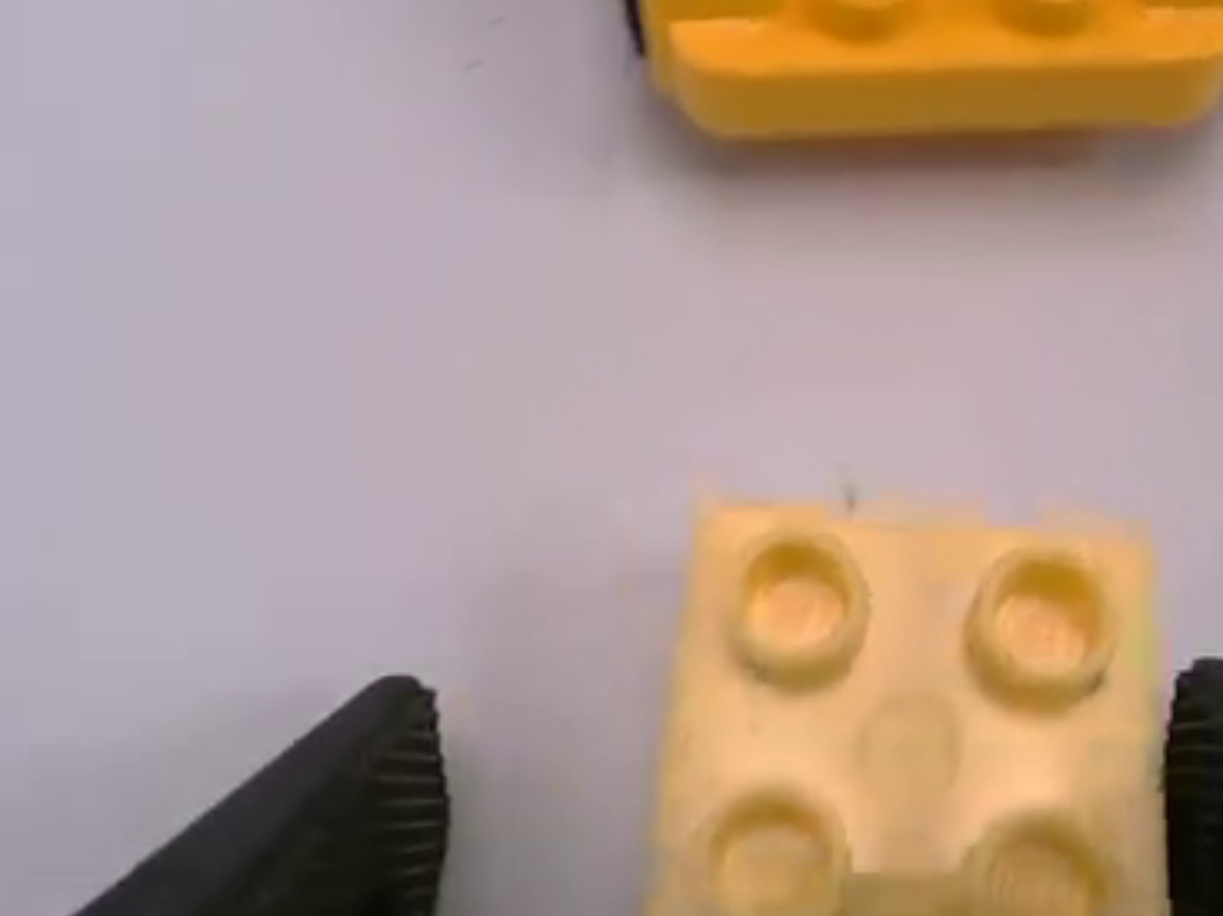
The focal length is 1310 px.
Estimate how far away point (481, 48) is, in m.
0.14
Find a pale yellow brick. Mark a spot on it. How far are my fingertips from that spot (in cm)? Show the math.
Where the fingertips would meet: pixel (808, 744), depth ≈ 9.5 cm
Pale yellow brick: pixel (908, 741), depth ≈ 8.3 cm
Ahead = object depth - fingertip depth = 8.3 - 9.5 = -1.2 cm
Right of the fingertips ≈ 0.6 cm
Down from the fingertips ≈ -0.4 cm
Distance = √(ahead² + right² + down²) = √((-1.2)² + 0.6² + (-0.4)²) = 1.4 cm
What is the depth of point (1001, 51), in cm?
11.2
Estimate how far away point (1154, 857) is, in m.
0.08
